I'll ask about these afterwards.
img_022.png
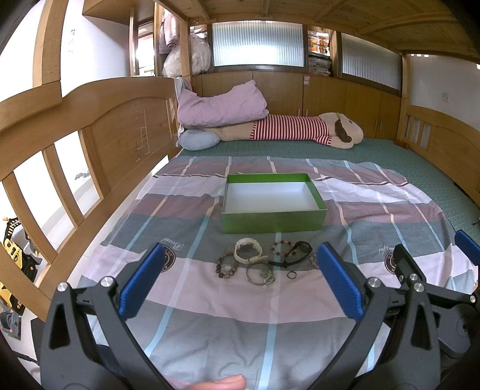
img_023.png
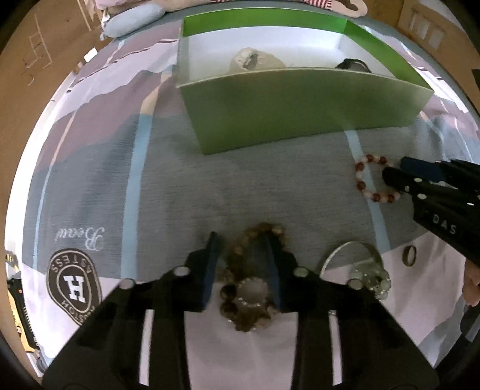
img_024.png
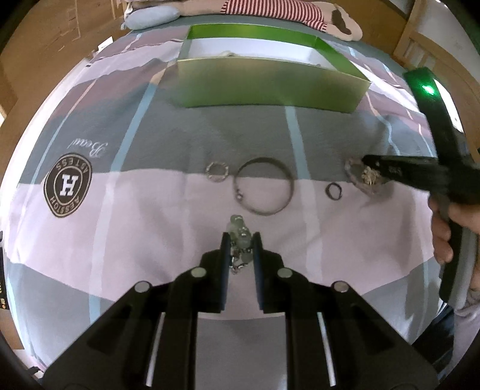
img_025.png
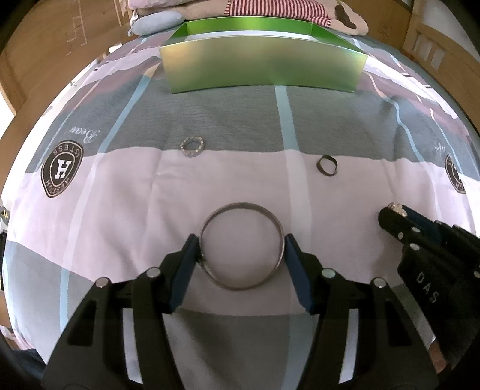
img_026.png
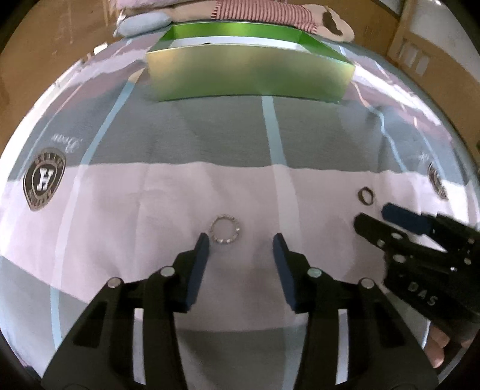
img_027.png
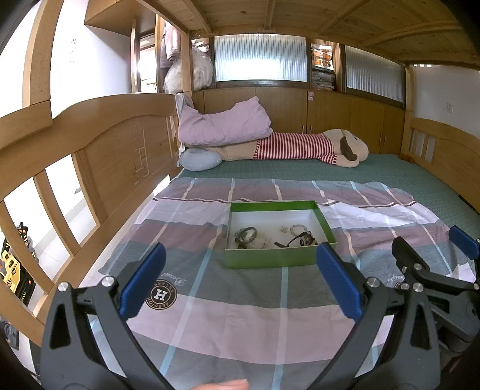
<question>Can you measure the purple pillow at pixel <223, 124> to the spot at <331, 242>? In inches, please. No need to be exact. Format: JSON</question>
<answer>{"result_in": 33}</answer>
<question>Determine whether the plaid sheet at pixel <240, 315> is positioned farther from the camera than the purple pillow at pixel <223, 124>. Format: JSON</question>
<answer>{"result": false}</answer>
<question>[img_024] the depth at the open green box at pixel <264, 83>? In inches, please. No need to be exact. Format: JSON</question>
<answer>{"result_in": 8}</answer>
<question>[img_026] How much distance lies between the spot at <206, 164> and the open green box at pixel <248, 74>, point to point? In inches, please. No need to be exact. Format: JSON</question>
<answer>{"result_in": 5}</answer>
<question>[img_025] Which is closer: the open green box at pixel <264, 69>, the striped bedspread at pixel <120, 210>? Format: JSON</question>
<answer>{"result": "striped bedspread"}</answer>
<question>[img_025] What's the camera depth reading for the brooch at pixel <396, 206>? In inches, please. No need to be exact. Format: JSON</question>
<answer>{"result_in": 5}</answer>
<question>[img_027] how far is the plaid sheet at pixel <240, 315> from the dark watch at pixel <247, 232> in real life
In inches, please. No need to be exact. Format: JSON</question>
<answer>{"result_in": 9}</answer>
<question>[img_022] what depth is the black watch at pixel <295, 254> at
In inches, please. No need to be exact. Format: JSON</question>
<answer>{"result_in": 16}</answer>
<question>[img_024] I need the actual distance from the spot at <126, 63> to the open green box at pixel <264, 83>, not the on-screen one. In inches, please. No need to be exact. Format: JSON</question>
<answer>{"result_in": 13}</answer>
